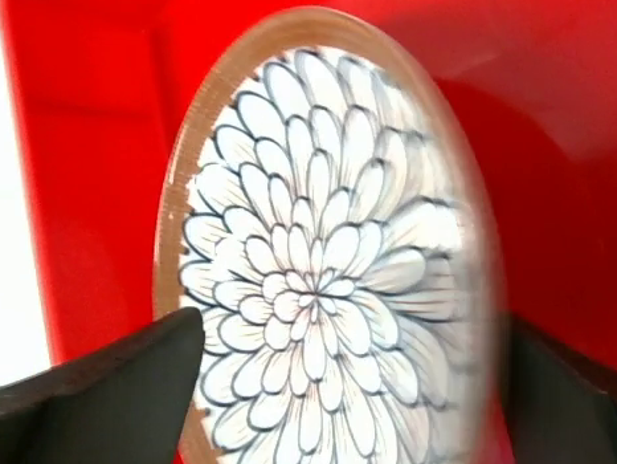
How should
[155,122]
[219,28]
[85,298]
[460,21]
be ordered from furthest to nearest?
1. [155,122]
2. [219,28]
3. [85,298]
4. [460,21]

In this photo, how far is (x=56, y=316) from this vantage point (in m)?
0.26

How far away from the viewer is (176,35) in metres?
0.31

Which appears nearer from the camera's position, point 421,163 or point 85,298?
point 421,163

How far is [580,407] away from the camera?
0.08 metres

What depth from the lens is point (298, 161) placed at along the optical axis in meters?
0.18

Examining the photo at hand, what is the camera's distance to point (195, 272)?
22.1 cm

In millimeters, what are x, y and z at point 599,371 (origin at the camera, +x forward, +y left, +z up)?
(90, -54, -26)

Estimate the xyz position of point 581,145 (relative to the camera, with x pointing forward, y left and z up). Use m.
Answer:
(0.163, -0.090, 0.029)

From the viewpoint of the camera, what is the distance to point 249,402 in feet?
0.64

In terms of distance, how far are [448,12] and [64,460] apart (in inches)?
7.37

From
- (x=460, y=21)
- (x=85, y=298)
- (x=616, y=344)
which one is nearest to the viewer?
(x=616, y=344)

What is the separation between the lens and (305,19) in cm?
17.4

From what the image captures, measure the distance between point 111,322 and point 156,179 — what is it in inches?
3.34

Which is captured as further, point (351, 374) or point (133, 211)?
point (133, 211)

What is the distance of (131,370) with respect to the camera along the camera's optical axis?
0.350 feet

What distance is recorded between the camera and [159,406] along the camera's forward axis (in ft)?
0.39

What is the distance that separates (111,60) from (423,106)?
22.3cm

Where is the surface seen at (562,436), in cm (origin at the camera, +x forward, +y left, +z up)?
(8.9, -4.6, -3.8)

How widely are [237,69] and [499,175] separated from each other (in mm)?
104

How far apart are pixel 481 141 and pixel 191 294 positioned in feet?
0.43

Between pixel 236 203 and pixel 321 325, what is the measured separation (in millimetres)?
61
